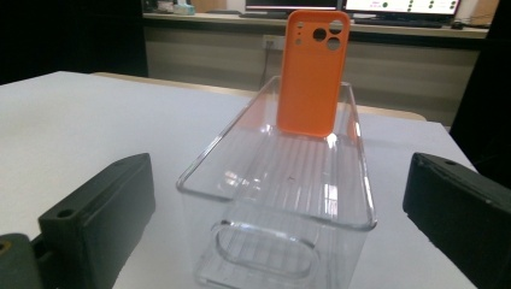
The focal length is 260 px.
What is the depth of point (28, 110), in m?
0.41
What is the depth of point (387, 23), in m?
1.37
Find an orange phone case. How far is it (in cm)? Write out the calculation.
Position in the image: (311, 71)
Endpoints: (282, 67), (342, 75)
Span in the image = sqrt((342 - 282)^2 + (75 - 67)^2) = 61 px
Actual span ≈ 7.5 cm
Depth = focal length * actual span / span in the image = 260 * 7.5 / 61 = 32.0 cm
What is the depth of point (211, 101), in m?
0.46
